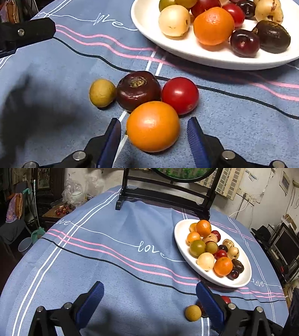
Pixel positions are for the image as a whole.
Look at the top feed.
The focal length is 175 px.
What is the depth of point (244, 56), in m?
0.164
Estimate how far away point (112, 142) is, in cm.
9.5
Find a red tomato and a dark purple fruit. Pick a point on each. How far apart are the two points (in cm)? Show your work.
Red tomato: pixel (179, 95), depth ~ 13.2 cm
Dark purple fruit: pixel (138, 89), depth ~ 14.6 cm
Offset across the image ~ 3.3 cm
Depth offset = 14.6 - 13.2 = 1.4 cm
Total distance = sqrt(offset across the image**2 + depth offset**2) = sqrt(3.3**2 + 1.4**2) = 3.6 cm
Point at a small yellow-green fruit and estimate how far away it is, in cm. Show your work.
Location: (102, 93)
Edges: (102, 78), (102, 108)
Apparent size = 108 - 78 = 30 px
Actual size ~ 2.8 cm
Depth = focal length * actual size / apparent size = 175 * 2.8 / 30 = 16.3 cm
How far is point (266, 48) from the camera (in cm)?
16.3
